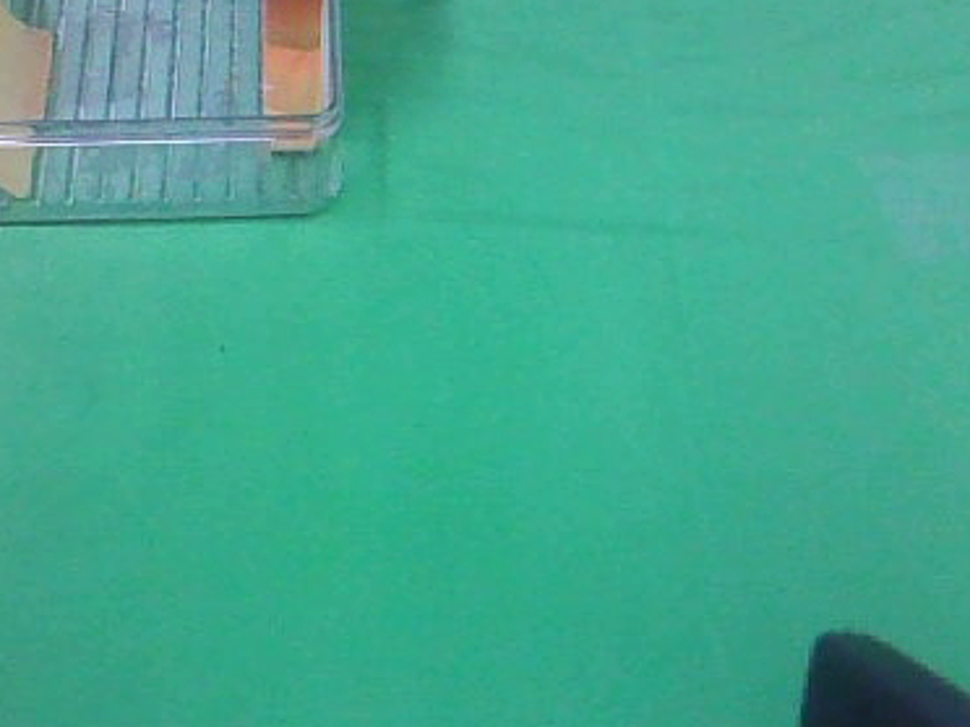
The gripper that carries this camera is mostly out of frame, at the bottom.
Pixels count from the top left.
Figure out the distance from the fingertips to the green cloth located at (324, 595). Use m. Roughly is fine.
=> 0.23 metres
